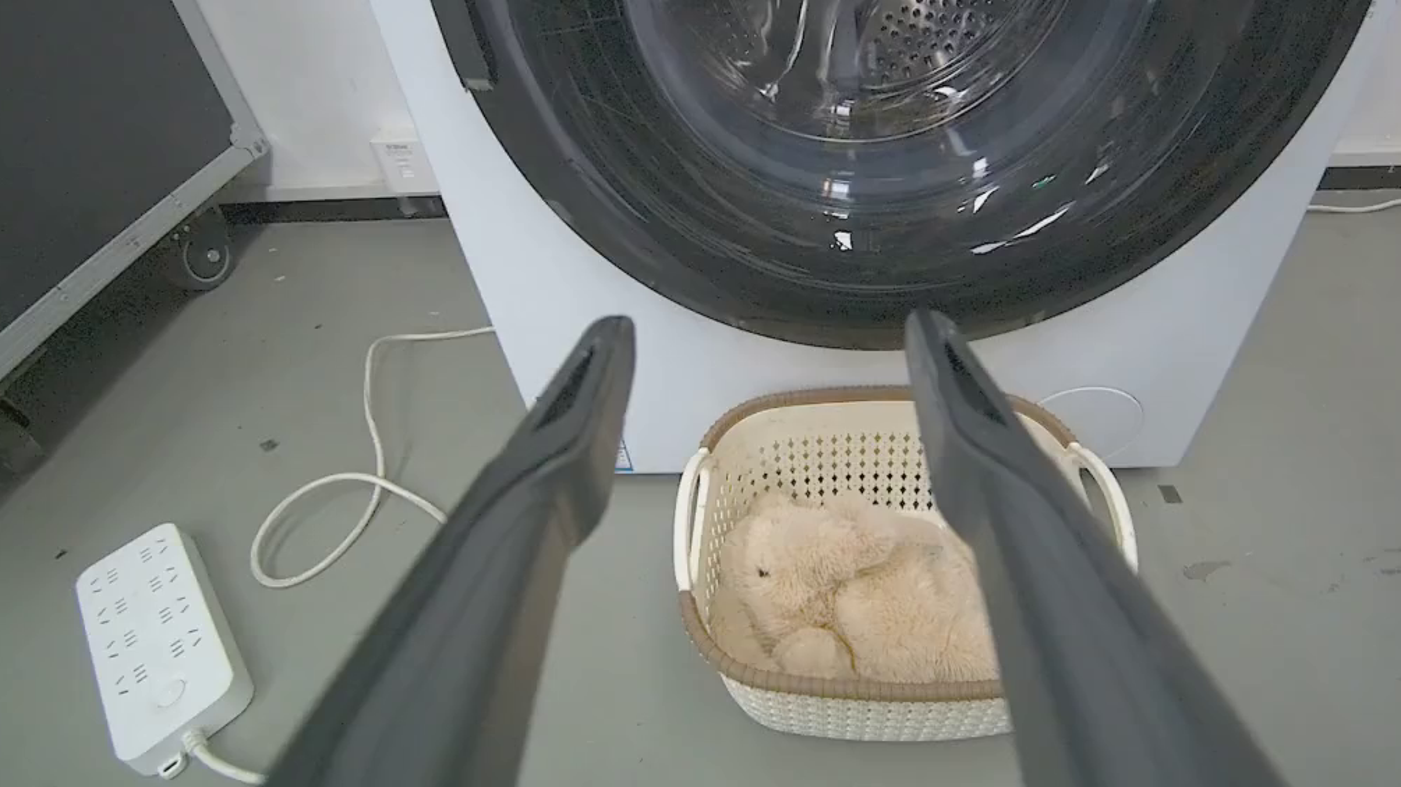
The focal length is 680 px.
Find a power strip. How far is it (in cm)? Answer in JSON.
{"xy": [176, 690], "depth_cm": 53.8}
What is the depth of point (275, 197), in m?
1.159
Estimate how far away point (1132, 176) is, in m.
0.413
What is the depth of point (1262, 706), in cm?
50.9
